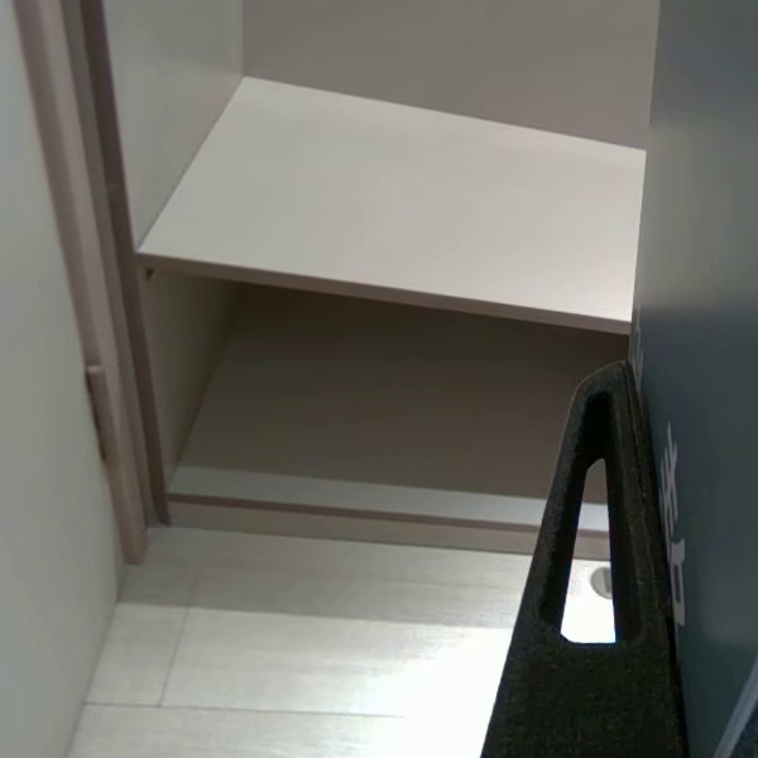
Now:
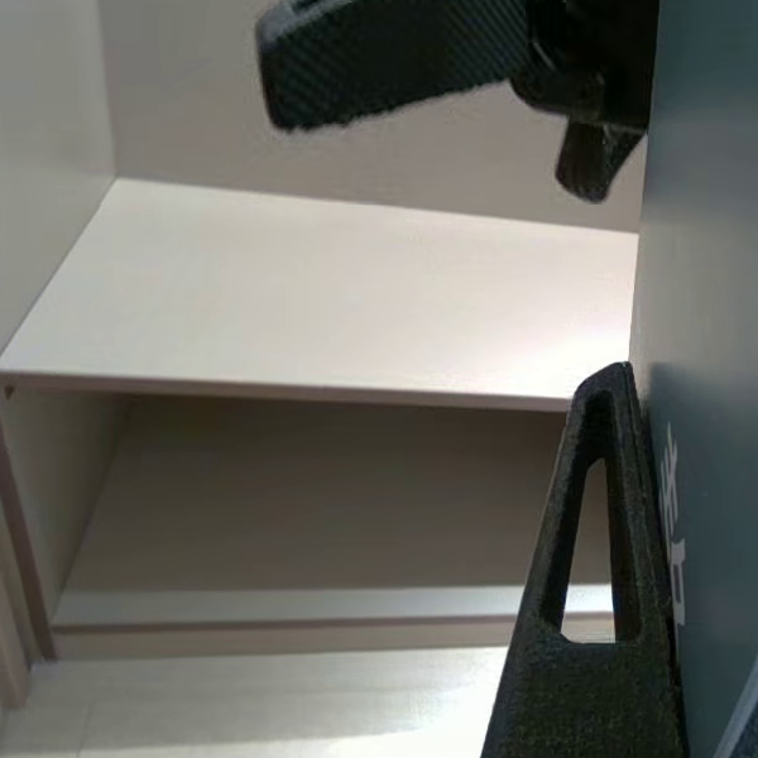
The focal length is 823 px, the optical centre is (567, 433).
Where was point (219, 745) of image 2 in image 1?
[309, 617]
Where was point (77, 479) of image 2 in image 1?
[195, 362]
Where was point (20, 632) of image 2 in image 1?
[142, 495]
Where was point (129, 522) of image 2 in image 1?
[237, 406]
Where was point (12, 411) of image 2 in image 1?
[149, 291]
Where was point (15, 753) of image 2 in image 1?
[135, 602]
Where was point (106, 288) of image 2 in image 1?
[236, 184]
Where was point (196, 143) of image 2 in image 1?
[321, 47]
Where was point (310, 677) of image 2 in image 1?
[392, 566]
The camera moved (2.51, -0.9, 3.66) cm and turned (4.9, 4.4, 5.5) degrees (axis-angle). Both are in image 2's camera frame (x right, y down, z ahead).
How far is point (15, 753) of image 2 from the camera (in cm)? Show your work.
In image 1: (135, 602)
Lens distortion: small
With the camera's turn undone = (135, 602) rotated by (-4.9, -4.4, -5.5) degrees = (62, 733)
Shift in x = 62 - 15 = 47 px
Pixels from centre = 62 - 567 = -505 px
Depth = (focal length * move right - pixels from centre * move ahead) / shift = (823 * 2.51 - (-505) * 3.66) / 47 = (2065.73 - (-1848.3)) / 47 = 3914.03 / 47 = 83.3 cm
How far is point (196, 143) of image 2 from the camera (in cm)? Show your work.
In image 1: (321, 47)
Lens distortion: small
With the camera's turn undone = (321, 47) rotated by (-4.9, -4.4, -5.5) degrees = (228, 148)
Shift in x = 228 - 196 = 32 px
Pixels from centre = 228 - 567 = -339 px
Depth = (focal length * move right - pixels from centre * move ahead) / shift = (823 * 2.51 - (-339) * 3.66) / 32 = (2065.73 - (-1240.74)) / 32 = 3306.47 / 32 = 103.3 cm
